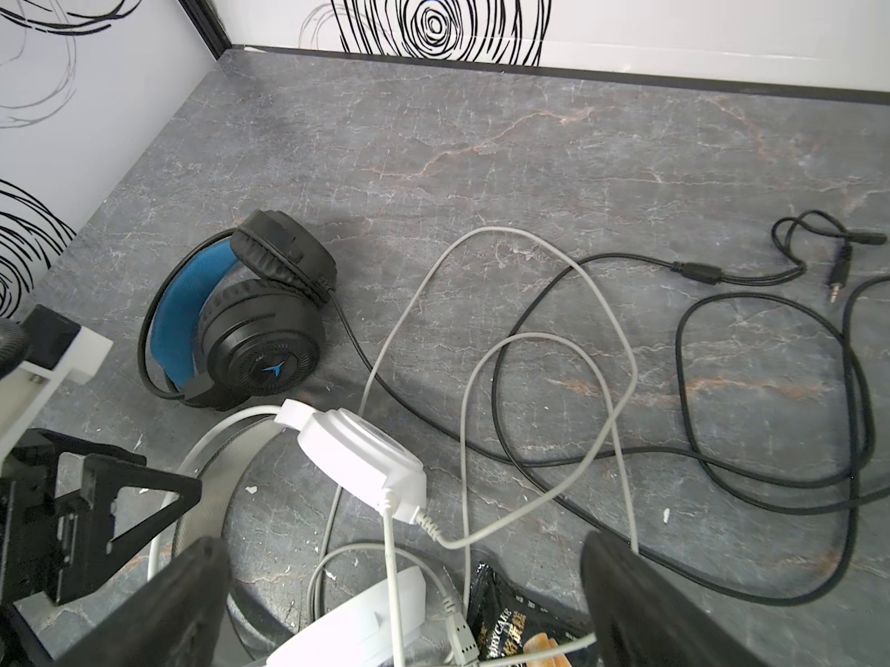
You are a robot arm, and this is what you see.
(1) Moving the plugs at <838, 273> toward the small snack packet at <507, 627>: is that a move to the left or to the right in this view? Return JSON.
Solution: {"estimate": "left"}
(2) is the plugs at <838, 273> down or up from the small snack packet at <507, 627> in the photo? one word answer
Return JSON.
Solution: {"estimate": "up"}
